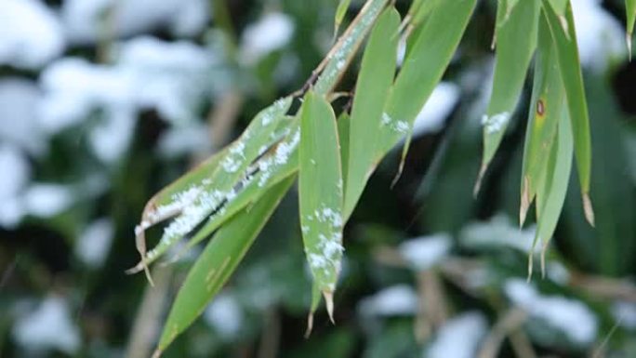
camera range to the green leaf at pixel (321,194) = 938 mm
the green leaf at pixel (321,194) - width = 20 mm
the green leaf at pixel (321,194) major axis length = 105 mm
